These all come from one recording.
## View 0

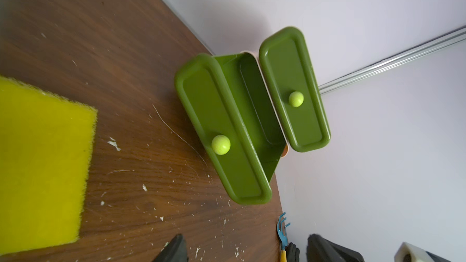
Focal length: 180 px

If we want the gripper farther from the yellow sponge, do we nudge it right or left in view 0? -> right
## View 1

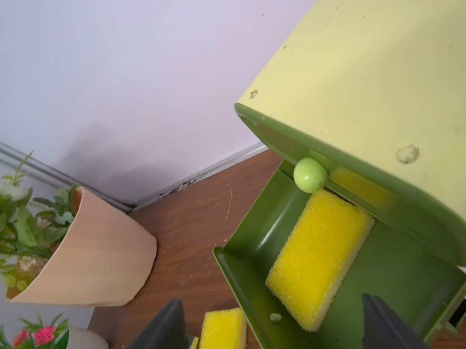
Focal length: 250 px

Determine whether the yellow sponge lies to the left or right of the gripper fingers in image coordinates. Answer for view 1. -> right
